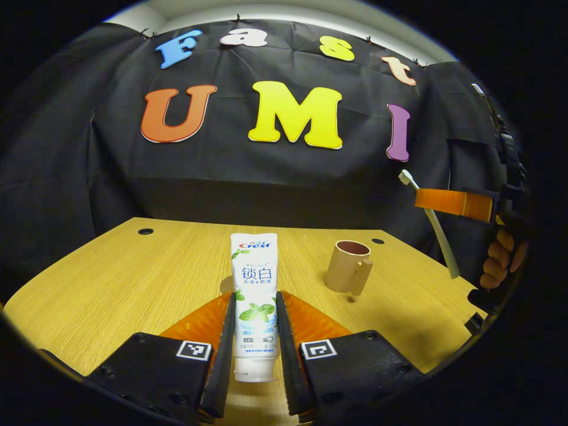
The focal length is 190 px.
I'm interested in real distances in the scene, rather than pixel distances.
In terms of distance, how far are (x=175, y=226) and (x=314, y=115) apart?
0.654m

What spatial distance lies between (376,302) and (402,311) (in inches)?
2.48

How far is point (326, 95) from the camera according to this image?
0.574 meters

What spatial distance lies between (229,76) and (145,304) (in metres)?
0.812

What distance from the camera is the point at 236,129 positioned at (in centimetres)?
56.9

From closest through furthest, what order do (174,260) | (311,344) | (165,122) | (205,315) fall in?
1. (311,344)
2. (205,315)
3. (174,260)
4. (165,122)

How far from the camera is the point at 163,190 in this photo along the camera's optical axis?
54.9 centimetres

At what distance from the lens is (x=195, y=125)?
52.9cm

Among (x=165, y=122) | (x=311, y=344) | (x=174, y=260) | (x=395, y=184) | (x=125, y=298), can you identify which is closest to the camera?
(x=311, y=344)

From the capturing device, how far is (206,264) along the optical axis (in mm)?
362

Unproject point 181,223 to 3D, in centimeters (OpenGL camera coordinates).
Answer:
(-35.3, -4.0, -58.4)

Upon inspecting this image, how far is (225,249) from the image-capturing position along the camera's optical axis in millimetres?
453

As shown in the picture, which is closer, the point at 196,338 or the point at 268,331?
the point at 196,338

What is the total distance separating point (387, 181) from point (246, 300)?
2.555 feet

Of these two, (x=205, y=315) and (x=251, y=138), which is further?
(x=251, y=138)

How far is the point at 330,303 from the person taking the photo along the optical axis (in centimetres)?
29.1

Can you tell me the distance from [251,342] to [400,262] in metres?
0.541

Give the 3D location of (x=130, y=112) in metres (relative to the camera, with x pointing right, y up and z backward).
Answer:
(-0.551, 0.442, -0.432)

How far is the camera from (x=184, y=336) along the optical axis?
0.069 m

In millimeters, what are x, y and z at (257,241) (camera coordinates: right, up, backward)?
(-19, -24, -140)

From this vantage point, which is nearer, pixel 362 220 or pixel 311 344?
pixel 311 344

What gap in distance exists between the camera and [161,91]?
45.6cm

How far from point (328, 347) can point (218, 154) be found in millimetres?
631
